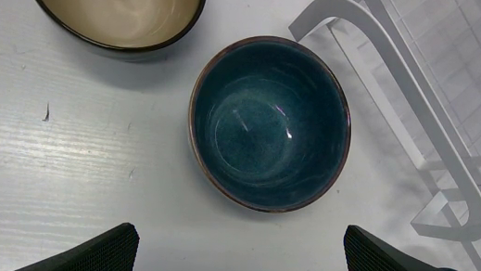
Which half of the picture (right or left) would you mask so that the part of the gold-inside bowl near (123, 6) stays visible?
Right
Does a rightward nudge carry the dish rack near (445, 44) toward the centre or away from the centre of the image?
Away from the centre
